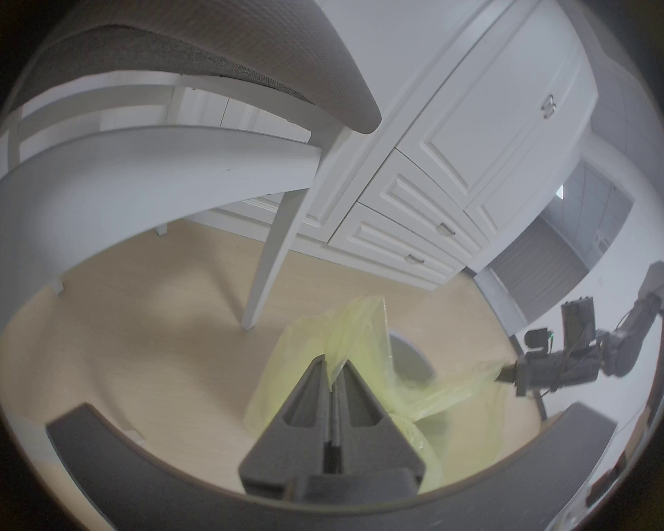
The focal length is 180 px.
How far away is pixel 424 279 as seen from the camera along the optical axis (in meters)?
0.902

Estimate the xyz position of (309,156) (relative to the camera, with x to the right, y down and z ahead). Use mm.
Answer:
(-19, -90, 133)

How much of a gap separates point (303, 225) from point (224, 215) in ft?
0.800

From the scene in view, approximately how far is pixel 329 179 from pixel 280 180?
372 millimetres

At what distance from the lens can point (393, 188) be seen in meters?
0.486

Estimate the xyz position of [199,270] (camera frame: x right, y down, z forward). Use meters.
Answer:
(-0.339, 0.012, 0.393)

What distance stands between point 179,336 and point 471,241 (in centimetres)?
108.9

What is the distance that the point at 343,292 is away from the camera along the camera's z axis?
2.036ft

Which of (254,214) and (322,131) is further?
(254,214)

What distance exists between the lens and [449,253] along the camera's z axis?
0.751 meters

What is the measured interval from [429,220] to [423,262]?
0.238 metres

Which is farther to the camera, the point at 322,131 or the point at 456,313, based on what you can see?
the point at 456,313

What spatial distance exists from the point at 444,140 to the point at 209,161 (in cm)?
57.4

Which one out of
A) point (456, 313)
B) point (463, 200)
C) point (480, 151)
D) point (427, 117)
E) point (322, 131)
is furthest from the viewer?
point (456, 313)

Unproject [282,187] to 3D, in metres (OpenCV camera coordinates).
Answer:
(-0.037, -0.059, 0.125)

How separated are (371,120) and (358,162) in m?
0.357

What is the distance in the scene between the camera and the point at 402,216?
1.865ft

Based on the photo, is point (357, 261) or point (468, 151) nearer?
point (468, 151)

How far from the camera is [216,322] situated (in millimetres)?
341

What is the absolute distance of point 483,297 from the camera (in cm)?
183.3

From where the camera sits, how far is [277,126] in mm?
330

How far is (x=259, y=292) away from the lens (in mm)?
275

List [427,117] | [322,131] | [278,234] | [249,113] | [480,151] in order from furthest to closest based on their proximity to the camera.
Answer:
[480,151] > [427,117] > [249,113] > [278,234] > [322,131]
